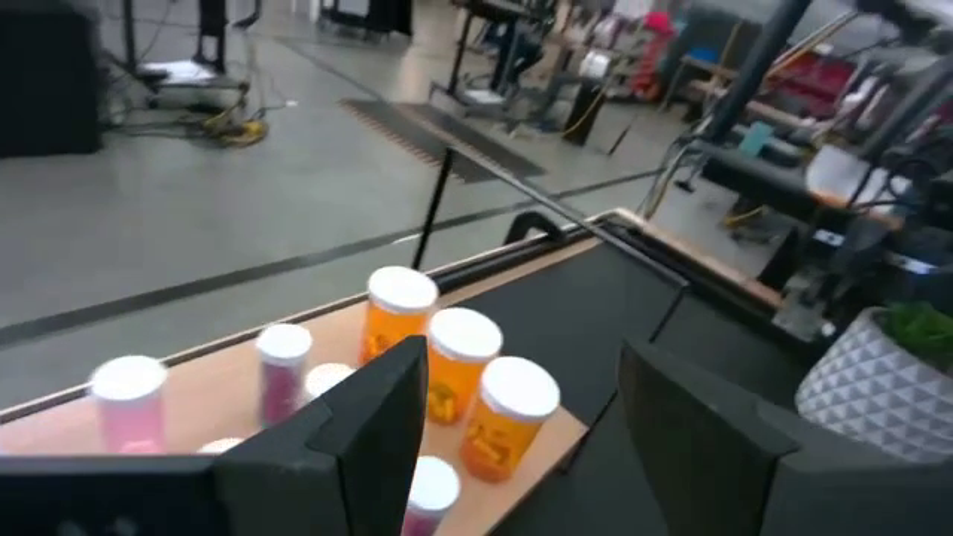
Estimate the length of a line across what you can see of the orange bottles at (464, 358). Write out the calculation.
Physical size ≈ 6.8 cm
Edge pixels: (464, 308), (466, 412)
Size in the image = √((466 - 464)² + (412 - 308)²) = 104 px
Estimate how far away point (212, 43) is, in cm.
295.6
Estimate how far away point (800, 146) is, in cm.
115.8
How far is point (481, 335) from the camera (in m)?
0.30
